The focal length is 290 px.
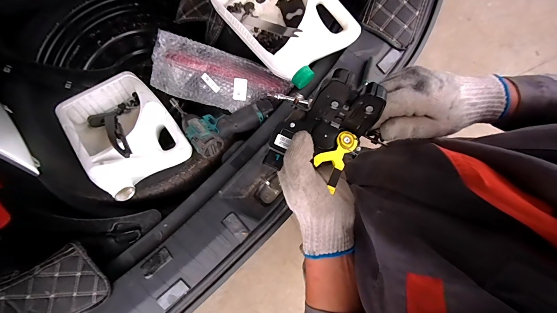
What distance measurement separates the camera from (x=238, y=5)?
71.8 cm

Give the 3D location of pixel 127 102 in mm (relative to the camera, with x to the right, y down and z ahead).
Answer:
(-411, -148, 779)

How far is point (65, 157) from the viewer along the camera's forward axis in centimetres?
71.5

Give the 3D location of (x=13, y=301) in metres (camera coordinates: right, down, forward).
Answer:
(-0.437, 0.240, 0.471)

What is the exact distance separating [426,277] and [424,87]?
0.600 feet

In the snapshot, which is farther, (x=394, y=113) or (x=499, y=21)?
(x=499, y=21)

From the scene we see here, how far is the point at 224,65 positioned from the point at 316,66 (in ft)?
0.719

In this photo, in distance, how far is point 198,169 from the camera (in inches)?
27.10

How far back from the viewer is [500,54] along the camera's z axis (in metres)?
1.460

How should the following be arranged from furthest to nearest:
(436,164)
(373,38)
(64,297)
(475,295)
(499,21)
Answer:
(499,21)
(373,38)
(64,297)
(436,164)
(475,295)

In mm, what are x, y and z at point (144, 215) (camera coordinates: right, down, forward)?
(-295, 131, 630)

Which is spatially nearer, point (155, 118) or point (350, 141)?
point (350, 141)

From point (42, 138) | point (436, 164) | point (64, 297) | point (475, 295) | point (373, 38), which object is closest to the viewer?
point (475, 295)

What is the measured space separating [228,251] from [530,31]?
1894 millimetres

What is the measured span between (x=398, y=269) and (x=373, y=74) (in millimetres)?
501

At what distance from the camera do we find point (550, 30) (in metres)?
1.483

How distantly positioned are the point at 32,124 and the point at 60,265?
378mm

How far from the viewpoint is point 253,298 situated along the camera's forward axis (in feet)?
4.128

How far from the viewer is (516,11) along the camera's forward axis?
4.978ft

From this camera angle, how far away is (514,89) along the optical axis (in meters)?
0.300

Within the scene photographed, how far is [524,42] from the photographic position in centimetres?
147.2

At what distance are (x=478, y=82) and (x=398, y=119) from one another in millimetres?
97

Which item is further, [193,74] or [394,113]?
[193,74]
